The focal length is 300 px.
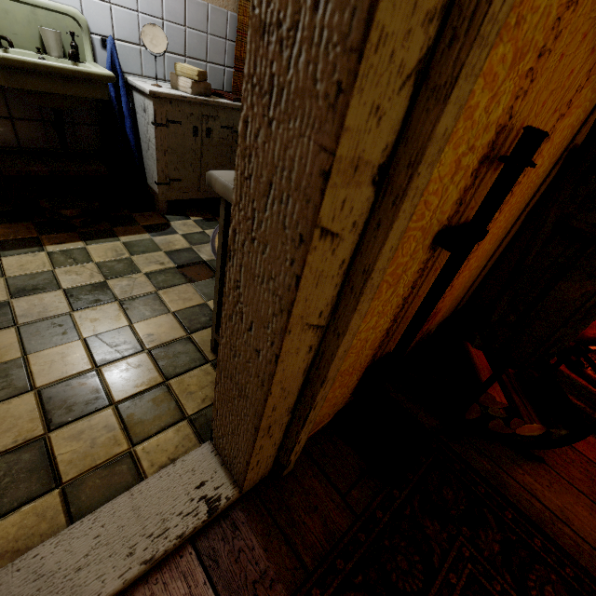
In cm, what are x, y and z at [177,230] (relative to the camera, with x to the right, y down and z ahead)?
(-97, -54, 239)

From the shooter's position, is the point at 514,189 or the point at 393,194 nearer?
the point at 393,194

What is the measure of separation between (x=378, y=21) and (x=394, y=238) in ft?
1.02

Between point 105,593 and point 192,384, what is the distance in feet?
2.25

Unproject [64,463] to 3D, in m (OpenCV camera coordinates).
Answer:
(-0.79, 0.56, 1.01)

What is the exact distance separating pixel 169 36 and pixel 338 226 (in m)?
2.82

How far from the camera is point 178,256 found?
2109mm

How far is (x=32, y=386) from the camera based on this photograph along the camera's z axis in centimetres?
118

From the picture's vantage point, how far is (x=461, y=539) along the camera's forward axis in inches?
42.6

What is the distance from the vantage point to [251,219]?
55 cm

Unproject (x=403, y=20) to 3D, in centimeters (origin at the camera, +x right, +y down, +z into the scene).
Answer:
(12, -31, 33)

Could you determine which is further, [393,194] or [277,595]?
[277,595]

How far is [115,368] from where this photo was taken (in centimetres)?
132

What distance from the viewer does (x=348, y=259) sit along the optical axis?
564 millimetres

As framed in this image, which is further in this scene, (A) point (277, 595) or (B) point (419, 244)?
(A) point (277, 595)

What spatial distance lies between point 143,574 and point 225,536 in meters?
0.23

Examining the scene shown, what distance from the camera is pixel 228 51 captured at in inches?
102

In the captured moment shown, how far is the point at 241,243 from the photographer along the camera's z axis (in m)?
0.60

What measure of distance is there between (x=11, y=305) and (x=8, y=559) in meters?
1.12

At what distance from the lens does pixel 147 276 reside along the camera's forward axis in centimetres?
187

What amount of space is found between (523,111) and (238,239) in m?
0.77

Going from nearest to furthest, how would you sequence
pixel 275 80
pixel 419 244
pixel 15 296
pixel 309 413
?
1. pixel 275 80
2. pixel 419 244
3. pixel 309 413
4. pixel 15 296

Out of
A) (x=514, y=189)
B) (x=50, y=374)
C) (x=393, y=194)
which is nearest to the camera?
(x=393, y=194)
